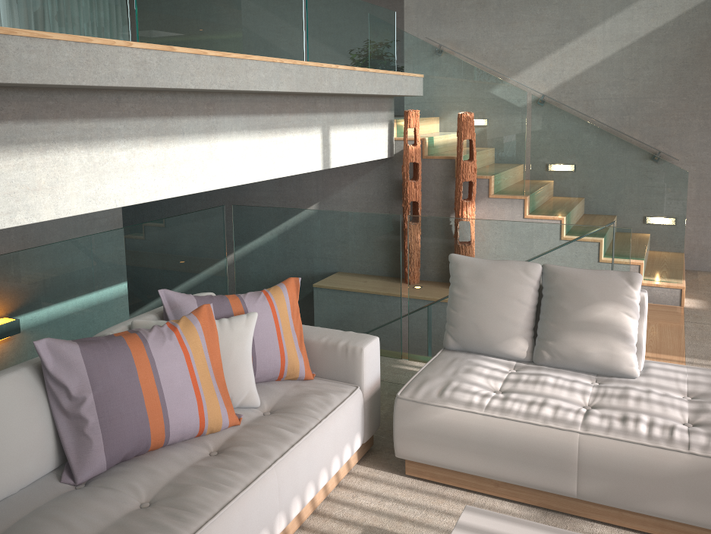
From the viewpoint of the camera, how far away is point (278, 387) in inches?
123

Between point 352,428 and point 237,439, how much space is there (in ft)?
1.98

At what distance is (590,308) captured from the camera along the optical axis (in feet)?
10.7

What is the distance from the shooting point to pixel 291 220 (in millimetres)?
4705

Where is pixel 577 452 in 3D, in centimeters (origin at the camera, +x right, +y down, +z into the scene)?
(87, 72, 273)

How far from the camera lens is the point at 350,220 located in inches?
178

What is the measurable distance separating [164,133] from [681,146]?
5.30m

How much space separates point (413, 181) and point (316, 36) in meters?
1.94

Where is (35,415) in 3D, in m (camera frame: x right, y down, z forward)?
(-1.14, 0.52, 2.41)

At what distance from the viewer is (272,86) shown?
12.7ft

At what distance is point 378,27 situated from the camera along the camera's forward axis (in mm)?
5643

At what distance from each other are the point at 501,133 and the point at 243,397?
4.02m

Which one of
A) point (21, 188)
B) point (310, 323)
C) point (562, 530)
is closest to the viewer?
point (562, 530)

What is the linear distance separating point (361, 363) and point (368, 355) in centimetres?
5

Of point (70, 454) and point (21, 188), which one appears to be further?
point (21, 188)

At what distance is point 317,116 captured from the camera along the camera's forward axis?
4993mm

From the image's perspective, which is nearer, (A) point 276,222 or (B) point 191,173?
(B) point 191,173

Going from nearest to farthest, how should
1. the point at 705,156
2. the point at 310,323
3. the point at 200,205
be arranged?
the point at 310,323, the point at 705,156, the point at 200,205

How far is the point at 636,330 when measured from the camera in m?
3.22

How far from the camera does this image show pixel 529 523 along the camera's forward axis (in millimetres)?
2393

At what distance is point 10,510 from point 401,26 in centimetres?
941

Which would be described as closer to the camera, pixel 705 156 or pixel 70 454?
pixel 70 454

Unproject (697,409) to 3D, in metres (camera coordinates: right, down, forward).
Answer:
(1.43, 0.59, 2.90)
